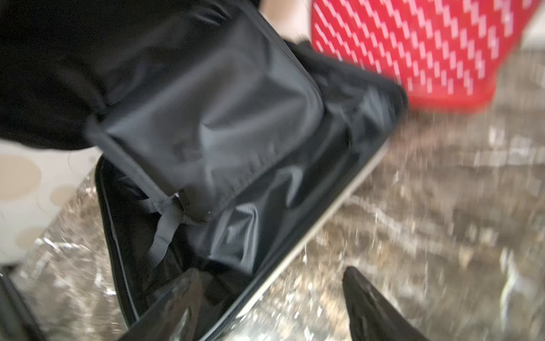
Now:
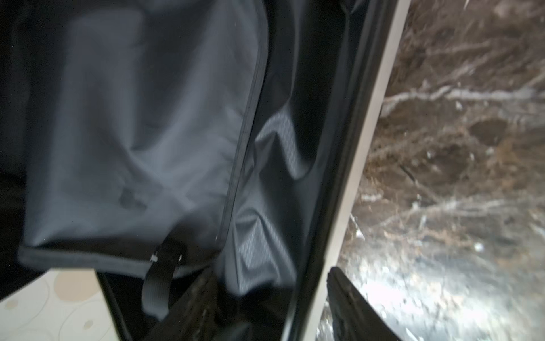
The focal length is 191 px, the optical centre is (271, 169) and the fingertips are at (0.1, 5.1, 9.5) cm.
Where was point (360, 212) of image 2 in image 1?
[311, 247]
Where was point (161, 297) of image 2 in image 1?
[173, 228]
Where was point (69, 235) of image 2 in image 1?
[131, 143]
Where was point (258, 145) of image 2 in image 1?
[278, 174]
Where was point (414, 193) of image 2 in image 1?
[342, 250]
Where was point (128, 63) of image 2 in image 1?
[240, 87]
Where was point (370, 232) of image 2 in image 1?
[311, 260]
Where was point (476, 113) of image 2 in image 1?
[381, 228]
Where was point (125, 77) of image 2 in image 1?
[231, 91]
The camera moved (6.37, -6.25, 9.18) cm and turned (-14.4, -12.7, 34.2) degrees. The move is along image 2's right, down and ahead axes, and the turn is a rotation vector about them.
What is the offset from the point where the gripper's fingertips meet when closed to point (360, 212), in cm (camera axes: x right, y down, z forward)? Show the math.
Match in image 1: (311, 247)
Lens distortion: small
Corrected for the turn = (311, 247) rotated by (14.4, 12.7, -34.2) degrees = (378, 153)
Shift in y = 153 − 212 = -59 px
Pixels from centre = 153 − 169 = -16 px
Depth = (focal length × move down − pixels from centre × move ahead) / shift = (191 × (-6.25) − (-16) × 9.18) / (-59) = (-1193.75 − (-146.88)) / (-59) = -1046.87 / (-59) = 17.7 cm
Right of the camera ≈ 8.2 cm
Down from the camera ≈ 3.7 cm
From the fingertips = (right, down, depth) − fingertips = (8.2, 3.7, 17.7) − (0.1, 5.1, 9.5) = (8.1, -1.4, 8.2) cm
Between the fingers? no
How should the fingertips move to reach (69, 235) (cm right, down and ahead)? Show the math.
Match in image 1: (131, 143)
Lens distortion: small
Corrected for the turn = (131, 143) rotated by (14.4, 12.7, -34.2) degrees = (180, 166)
Shift in x = 180 − 69 = 111 px
Pixels from centre = 180 − 271 = -91 px
Depth = (focal length × move right − pixels from centre × move ahead) / shift = (191 × 6.37 − (-91) × 9.18) / 111 = (1216.67 − (-835.38)) / 111 = 2052.05 / 111 = 18.5 cm
Right of the camera ≈ -19.6 cm
Down from the camera ≈ 6.0 cm
From the fingertips = (right, down, depth) − fingertips = (-19.6, 6.0, 18.5) − (0.1, 5.1, 9.5) = (-19.7, 0.9, 9.0) cm
Between the fingers? no
